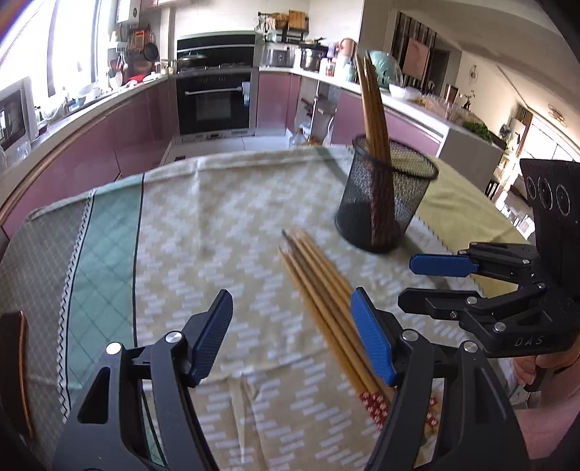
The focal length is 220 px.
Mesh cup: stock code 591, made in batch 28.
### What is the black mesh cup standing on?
The mesh cup is on the patterned tabletop.

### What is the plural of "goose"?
Geese.

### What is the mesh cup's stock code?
The mesh cup's stock code is 591.

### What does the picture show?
A black gripper reaches over a patterned tabletop with several long thin sticks and a black mesh cup, in a kitchen with purple cabinets.

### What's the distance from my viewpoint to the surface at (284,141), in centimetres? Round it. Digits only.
221

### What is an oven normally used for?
Baking and roasting food.

